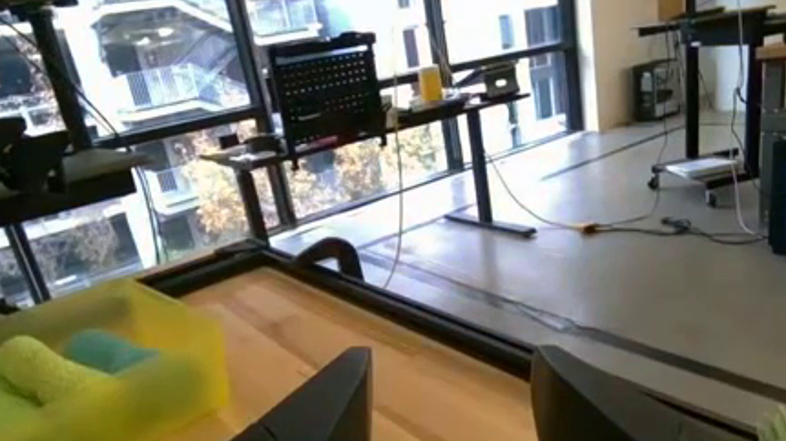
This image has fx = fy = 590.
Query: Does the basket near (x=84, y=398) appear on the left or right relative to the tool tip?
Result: left
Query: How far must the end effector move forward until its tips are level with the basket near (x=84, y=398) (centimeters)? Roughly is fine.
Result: 26
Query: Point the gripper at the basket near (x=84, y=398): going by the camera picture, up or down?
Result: down
